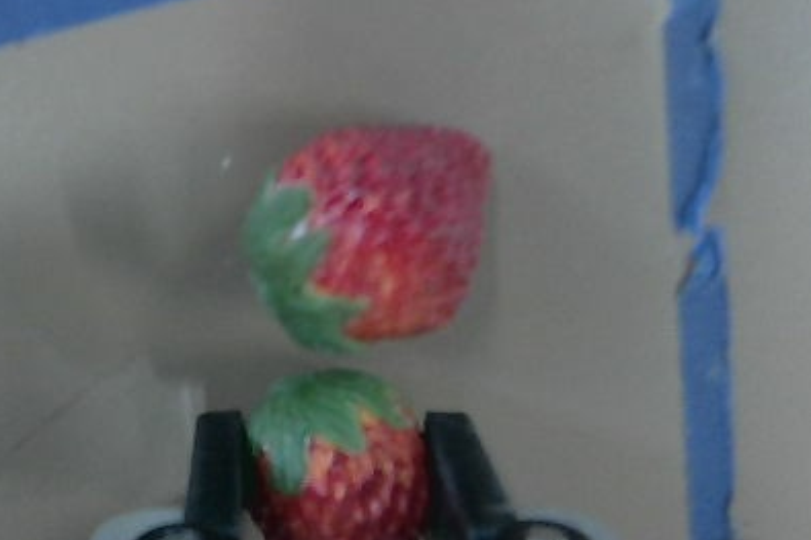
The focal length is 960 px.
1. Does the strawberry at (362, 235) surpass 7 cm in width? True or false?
false
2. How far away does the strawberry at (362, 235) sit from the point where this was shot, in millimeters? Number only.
123
